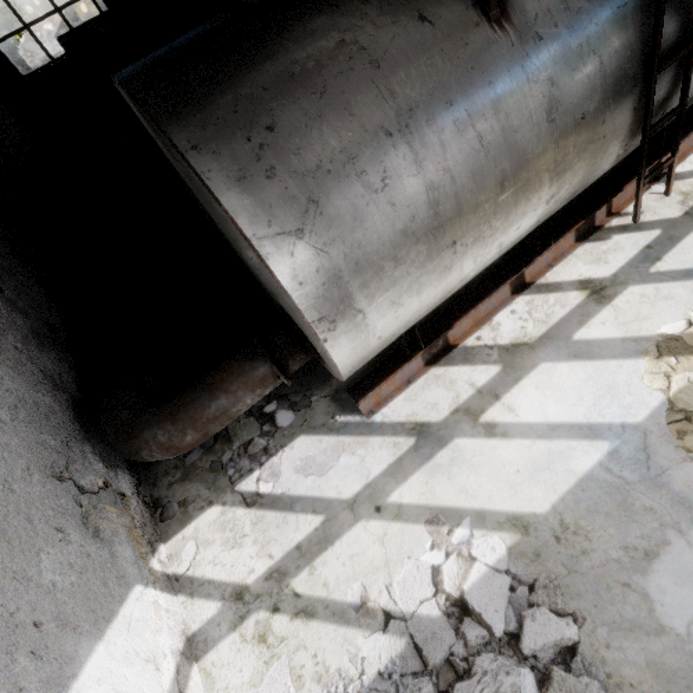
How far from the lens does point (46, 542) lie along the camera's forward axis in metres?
3.85

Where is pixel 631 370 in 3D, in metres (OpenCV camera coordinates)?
(2.96, 0.25, 4.36)

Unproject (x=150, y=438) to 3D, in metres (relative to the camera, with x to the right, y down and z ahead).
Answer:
(-2.02, 0.96, 4.82)

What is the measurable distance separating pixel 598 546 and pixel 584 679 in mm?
960

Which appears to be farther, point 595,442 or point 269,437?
point 269,437

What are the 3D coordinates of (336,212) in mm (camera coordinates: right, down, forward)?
(-64, -1020, 3396)

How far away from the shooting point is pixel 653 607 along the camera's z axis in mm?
3185

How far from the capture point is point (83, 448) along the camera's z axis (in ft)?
17.6

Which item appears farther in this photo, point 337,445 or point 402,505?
point 337,445

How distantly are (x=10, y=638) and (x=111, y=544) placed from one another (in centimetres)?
154

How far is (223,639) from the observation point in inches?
172

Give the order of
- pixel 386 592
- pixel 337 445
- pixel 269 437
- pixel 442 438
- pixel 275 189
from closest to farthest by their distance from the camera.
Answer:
pixel 275 189, pixel 386 592, pixel 442 438, pixel 337 445, pixel 269 437

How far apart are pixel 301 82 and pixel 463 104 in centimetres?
129

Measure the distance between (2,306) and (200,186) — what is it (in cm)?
423

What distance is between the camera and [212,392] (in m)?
4.83

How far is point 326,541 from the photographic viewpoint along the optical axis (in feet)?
15.0

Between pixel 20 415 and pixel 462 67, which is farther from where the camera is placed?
pixel 20 415

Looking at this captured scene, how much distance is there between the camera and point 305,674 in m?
3.90

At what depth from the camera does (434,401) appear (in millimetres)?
5082

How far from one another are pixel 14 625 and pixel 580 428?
4.72m

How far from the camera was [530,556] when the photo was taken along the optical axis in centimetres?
373

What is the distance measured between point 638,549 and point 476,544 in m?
1.32

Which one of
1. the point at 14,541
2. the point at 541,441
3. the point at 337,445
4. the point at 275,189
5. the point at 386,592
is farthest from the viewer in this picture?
the point at 337,445
